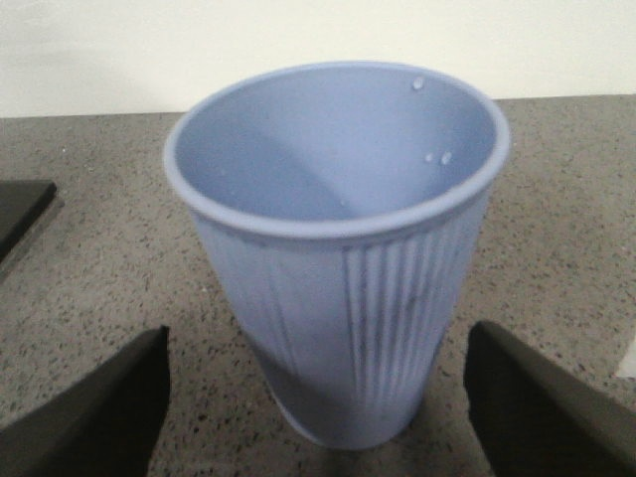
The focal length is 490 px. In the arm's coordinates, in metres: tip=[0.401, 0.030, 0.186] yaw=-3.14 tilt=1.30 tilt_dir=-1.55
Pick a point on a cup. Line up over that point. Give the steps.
Cup: at (338, 248)
Going straight down, the gripper lands at: (324, 360)
Offset right in the picture ≈ 0.006 m
Offset up in the picture ≈ 0.000 m
Picture right, in the arm's axes = (cos(yaw), sin(yaw)) = (cos(-3.14), sin(-3.14)) = (-1.000, -0.002)
Picture up, in the arm's axes = (-sin(yaw), cos(yaw)) = (0.002, -1.000)
Move = offset right × picture right + offset up × picture up = 0.006 × (-1.000, -0.002) + 0.000 × (0.002, -1.000) = (-0.006, 0.000) m
Goal = tip + move = (0.401, 0.030) + (-0.006, 0.000) = (0.395, 0.030) m
Distance to move = √((-0.006)² + 0.000²) = 0.006 m
Lined up to begin with (within 0.02 m)? 0.006 < 0.02, so yes
